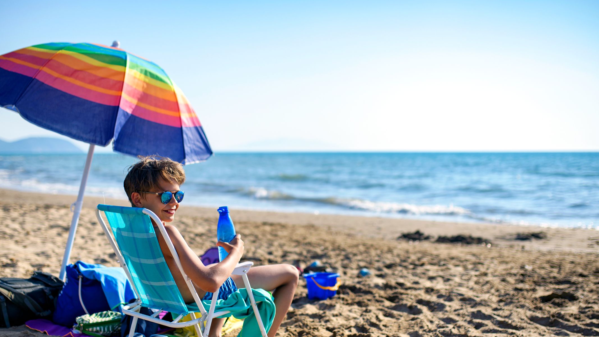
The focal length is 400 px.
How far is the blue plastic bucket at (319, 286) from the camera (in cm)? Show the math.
Endpoints: (303, 275), (339, 275)
Real size ≈ 39.1 cm
Size in the image = 339 - 303 = 36 px
Distance = focal length × real size / size in the image = 400 × 39.1 / 36 = 434.4 cm
